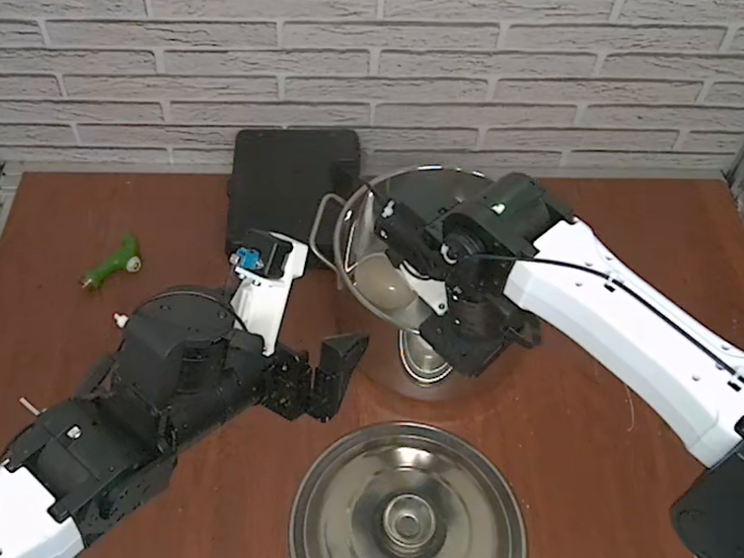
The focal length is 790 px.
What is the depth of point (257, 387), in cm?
61.2
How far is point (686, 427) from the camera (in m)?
0.506
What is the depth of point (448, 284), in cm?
63.5
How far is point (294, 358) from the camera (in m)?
0.605
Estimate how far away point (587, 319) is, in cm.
53.3
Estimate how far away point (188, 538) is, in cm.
87.7
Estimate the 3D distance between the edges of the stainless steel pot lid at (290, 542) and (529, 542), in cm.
26.5
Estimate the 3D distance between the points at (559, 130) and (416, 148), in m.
0.219
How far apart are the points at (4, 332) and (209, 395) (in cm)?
60.1
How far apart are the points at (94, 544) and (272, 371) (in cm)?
18.0
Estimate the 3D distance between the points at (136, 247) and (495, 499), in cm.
58.9
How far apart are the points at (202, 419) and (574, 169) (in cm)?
88.8
